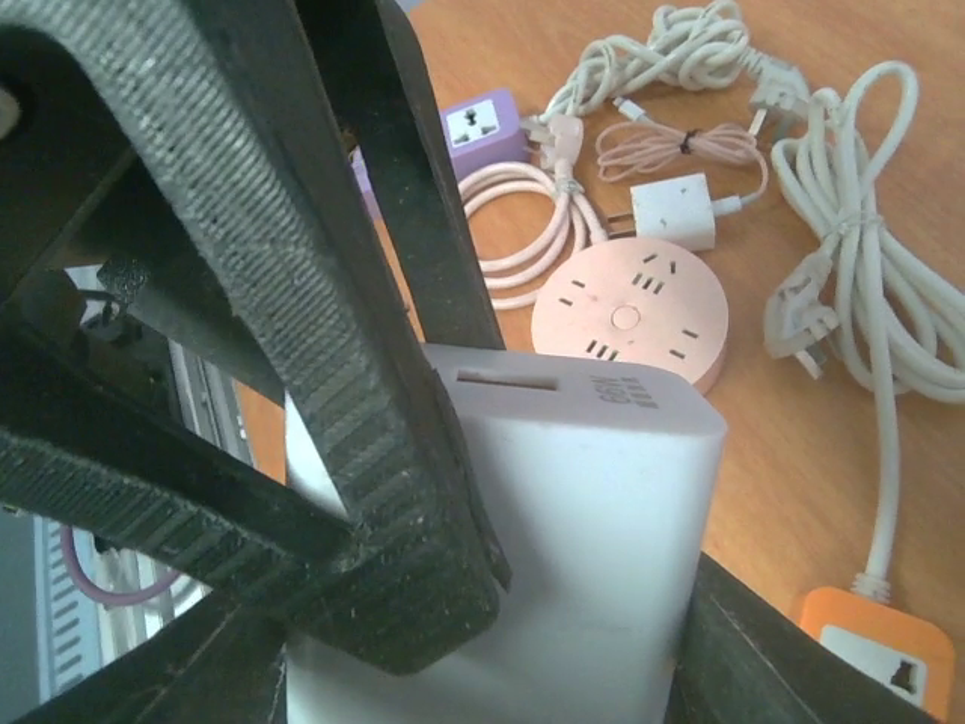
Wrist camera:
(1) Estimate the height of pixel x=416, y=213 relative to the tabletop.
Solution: 237 mm.
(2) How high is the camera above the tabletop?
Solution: 303 mm.
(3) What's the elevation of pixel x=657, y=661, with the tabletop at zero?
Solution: 216 mm.
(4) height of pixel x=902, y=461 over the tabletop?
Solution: 0 mm.
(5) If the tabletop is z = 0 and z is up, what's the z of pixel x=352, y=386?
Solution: 262 mm.
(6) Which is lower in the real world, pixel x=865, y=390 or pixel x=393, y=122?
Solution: Pixel x=865, y=390.
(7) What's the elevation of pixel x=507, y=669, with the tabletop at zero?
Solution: 221 mm.
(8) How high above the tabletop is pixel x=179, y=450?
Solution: 256 mm.
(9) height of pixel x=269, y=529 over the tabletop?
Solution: 252 mm.
